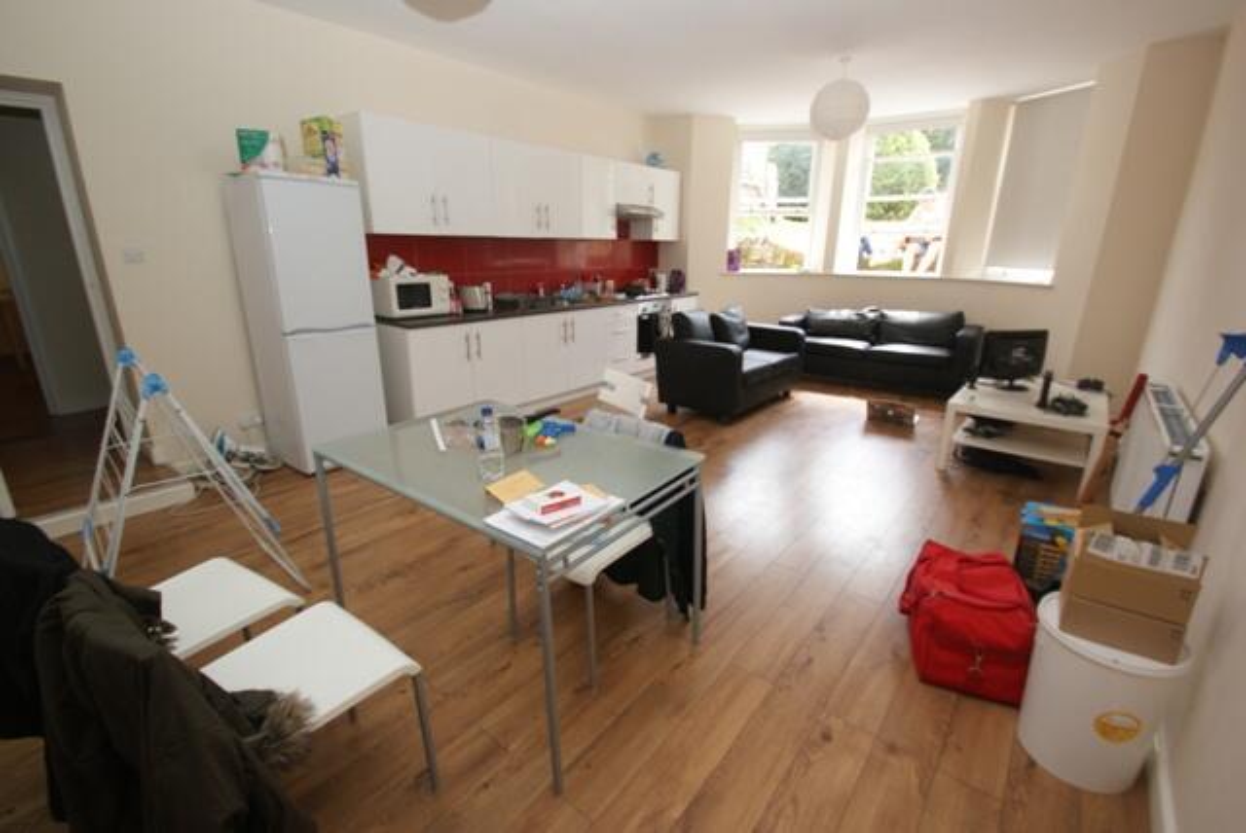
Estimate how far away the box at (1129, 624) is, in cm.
151.3
